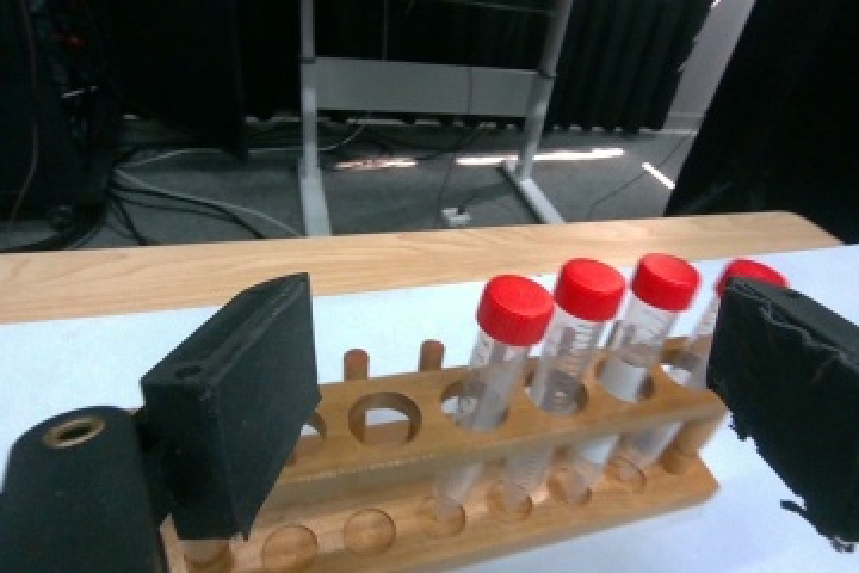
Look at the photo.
Operator: farther from camera: the wooden rack or the red screw cap at pixel (x=590, y=282)? Return JSON.
Robot: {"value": "wooden rack"}
Operator: 0.8 cm of clearance, enough for the red screw cap at pixel (x=590, y=282)? Return JSON.
Robot: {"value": false}
